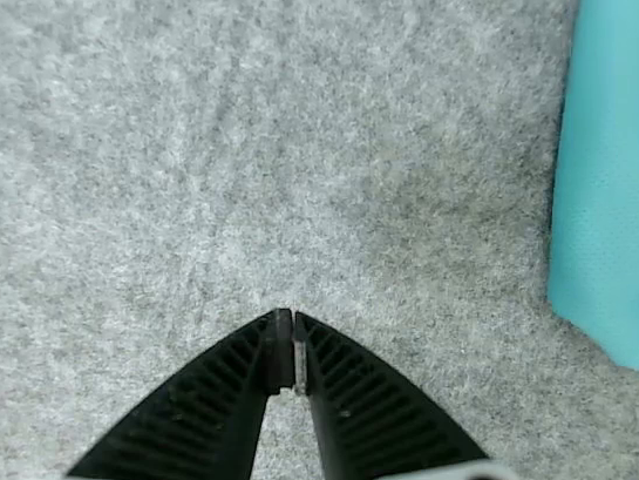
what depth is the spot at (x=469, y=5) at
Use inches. 5.6 inches
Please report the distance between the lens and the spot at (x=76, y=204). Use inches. 6.4 inches
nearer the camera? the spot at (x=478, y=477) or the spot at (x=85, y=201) The spot at (x=478, y=477)
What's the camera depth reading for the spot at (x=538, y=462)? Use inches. 7.3 inches
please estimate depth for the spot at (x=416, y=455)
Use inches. 3.3 inches
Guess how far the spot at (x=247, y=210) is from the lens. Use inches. 6.3 inches
